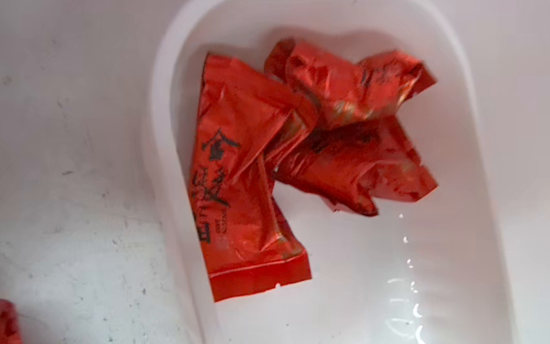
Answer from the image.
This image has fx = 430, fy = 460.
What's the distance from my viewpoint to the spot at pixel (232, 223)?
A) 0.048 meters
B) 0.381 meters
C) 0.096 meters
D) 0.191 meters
D
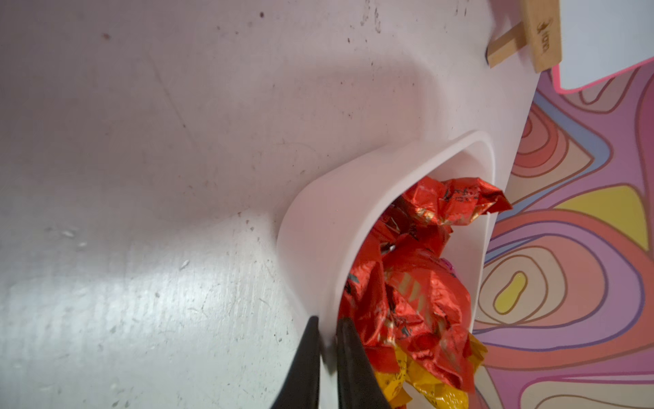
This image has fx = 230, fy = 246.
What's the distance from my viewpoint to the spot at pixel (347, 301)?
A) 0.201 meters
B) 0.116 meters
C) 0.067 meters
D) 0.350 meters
B
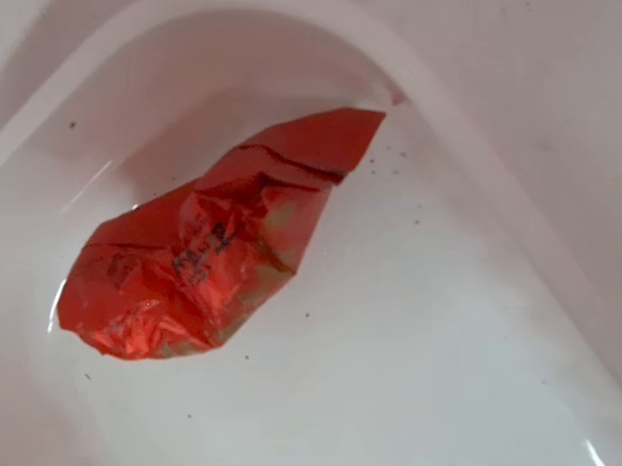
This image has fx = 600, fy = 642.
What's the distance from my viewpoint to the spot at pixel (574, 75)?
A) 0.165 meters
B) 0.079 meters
A
